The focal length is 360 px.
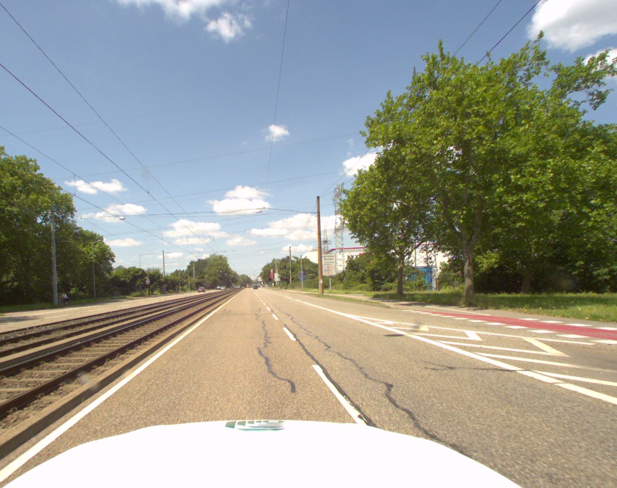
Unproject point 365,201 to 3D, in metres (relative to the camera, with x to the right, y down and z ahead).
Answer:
(3.47, -2.63, 25.09)

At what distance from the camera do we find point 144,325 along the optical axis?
14.8m

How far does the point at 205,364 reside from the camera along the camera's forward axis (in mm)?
6530

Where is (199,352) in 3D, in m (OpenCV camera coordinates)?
(-2.51, 2.44, 7.75)

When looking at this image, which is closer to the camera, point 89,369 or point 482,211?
point 89,369

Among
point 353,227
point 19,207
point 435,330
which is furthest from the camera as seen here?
point 19,207

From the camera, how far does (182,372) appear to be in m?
6.01

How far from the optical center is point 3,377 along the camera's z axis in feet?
18.9

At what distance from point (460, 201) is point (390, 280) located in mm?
33139

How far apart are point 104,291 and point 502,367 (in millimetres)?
64884

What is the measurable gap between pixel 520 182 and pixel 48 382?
1783 centimetres

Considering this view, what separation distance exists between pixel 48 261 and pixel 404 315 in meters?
43.3

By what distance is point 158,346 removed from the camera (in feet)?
26.7

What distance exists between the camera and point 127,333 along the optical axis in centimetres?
1218

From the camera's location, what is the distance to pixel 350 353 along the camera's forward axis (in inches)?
312

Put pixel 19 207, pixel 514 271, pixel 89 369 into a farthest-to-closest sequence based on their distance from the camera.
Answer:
pixel 514 271
pixel 19 207
pixel 89 369

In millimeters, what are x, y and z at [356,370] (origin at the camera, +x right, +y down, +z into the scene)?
(814, 2210, 6410)

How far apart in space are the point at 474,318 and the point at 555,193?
8.35m

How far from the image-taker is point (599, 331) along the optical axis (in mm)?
11230

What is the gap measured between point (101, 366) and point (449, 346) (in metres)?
7.84

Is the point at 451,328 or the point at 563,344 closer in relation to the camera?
the point at 563,344

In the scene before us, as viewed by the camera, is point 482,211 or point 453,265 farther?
point 453,265

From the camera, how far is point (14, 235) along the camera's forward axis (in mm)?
32043
